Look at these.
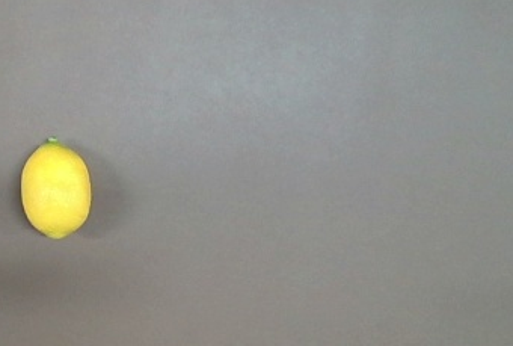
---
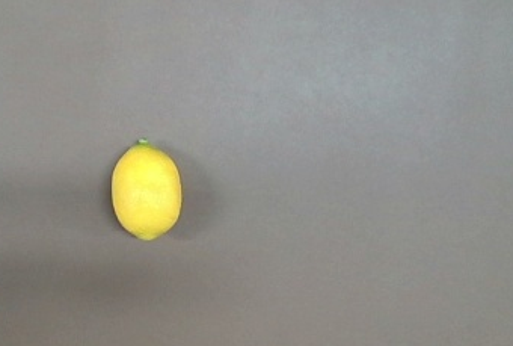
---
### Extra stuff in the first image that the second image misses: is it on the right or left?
right

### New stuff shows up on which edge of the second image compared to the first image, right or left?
left

